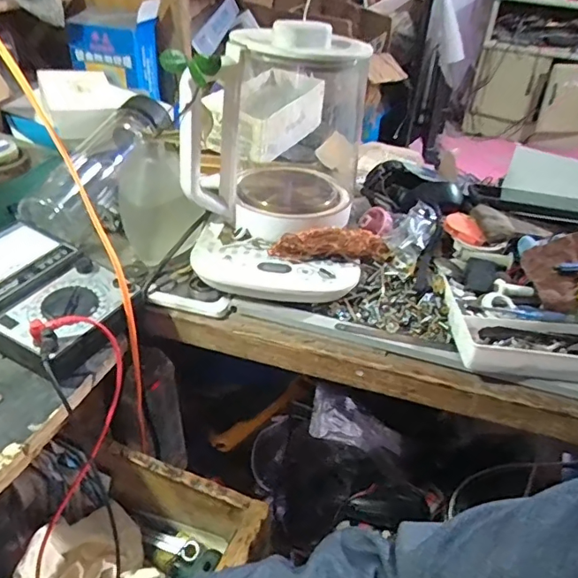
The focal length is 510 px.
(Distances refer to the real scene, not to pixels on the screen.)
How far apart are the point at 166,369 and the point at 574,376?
16.22 inches

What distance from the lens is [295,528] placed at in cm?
71.7

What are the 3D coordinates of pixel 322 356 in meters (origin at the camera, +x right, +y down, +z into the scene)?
(0.030, 0.061, 0.466)

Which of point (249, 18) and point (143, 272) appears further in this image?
point (249, 18)

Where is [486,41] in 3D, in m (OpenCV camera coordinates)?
(0.820, -1.029, 2.135)

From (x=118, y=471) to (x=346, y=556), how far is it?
23.1 cm

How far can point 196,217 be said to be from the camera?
541 mm

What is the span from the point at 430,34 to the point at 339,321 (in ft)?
6.22

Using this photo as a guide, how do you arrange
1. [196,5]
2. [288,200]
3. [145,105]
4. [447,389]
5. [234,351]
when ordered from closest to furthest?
[447,389] → [234,351] → [288,200] → [145,105] → [196,5]

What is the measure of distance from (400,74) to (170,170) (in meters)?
1.44

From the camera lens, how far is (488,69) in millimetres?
2188

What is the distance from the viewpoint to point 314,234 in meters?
0.51

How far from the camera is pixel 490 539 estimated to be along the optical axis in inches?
12.23

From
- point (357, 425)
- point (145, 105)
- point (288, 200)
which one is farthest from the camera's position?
point (357, 425)

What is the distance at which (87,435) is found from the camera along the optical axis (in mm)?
474

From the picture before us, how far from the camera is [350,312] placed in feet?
1.60

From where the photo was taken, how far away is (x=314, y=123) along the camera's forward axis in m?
0.70

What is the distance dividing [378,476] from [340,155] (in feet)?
1.46

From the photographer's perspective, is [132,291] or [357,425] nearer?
[132,291]

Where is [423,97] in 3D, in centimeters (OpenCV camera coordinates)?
(56.9, -80.7, 217.1)

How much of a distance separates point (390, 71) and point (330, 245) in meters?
1.43

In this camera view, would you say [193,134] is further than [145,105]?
No

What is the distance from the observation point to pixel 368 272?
1.685 ft
